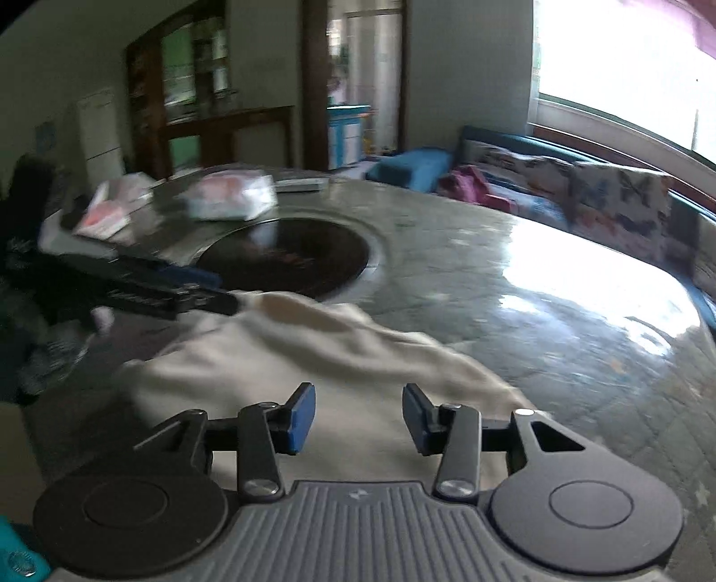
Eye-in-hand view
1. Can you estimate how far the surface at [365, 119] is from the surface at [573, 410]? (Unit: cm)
424.2 cm
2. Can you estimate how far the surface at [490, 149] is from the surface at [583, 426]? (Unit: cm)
172.2 cm
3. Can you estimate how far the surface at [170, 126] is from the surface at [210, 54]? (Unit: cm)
107.6 cm
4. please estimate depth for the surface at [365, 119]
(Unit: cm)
366.0 cm
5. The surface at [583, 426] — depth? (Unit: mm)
194 mm
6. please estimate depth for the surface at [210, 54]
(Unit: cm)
233.0 cm
